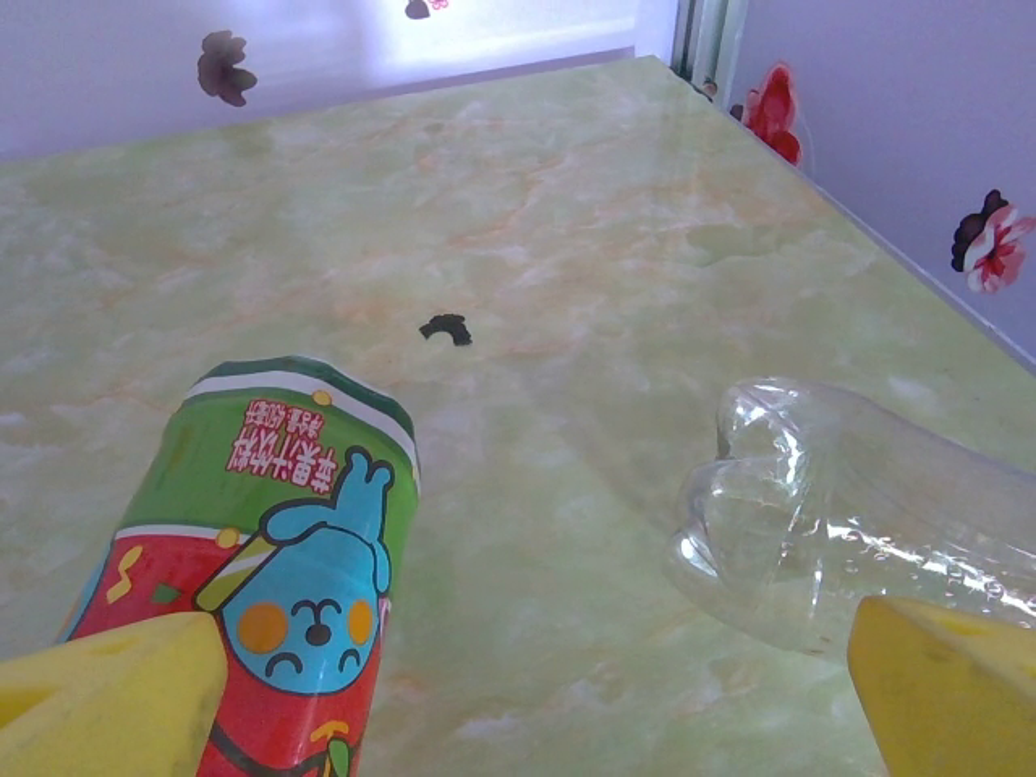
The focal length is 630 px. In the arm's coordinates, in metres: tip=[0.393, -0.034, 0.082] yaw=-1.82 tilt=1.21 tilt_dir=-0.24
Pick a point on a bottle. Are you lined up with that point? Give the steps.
Bottle: at (271, 509)
Spot straight below the gripper: (546, 764)
Gap right in the picture ≈ -0.051 m
Gap up in the picture ≈ 0.031 m
Picture right, in the arm's axes = (cos(yaw), sin(yaw)) = (cos(-1.82), sin(-1.82)) = (-0.247, -0.969)
Picture up, in the arm's axes = (-sin(yaw), cos(yaw)) = (0.969, -0.247)
Move = gap right × picture right + gap up × picture up = -0.051 × (-0.247, -0.969) + 0.031 × (0.969, -0.247) = (0.043, 0.042) m
New position = tip + move = (0.393, -0.034) + (0.043, 0.042) = (0.436, 0.008) m
Length of the move = √(0.043² + 0.042²) = 0.060 m
Lined up (within 0.02 m)? 0.060 ≥ 0.02, so no
